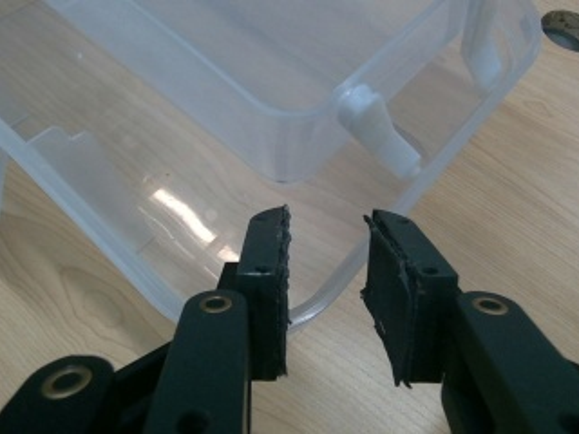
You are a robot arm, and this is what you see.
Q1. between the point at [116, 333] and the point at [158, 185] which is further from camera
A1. point at [158, 185]

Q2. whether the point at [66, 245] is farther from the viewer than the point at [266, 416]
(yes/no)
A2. yes

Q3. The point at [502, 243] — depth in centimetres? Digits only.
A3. 22.6

